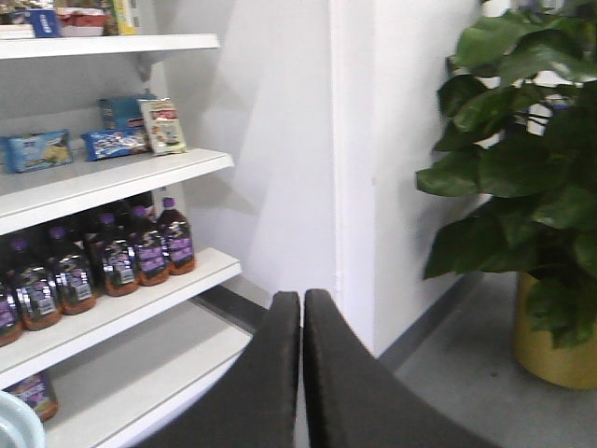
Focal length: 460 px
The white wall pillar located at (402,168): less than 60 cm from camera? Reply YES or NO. NO.
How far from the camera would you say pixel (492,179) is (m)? 1.093 m.
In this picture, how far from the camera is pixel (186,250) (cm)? 122.9 cm.
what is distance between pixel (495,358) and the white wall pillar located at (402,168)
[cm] 75.7 cm.
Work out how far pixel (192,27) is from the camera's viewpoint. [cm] 142.3 cm.
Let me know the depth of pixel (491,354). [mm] 1566 mm.
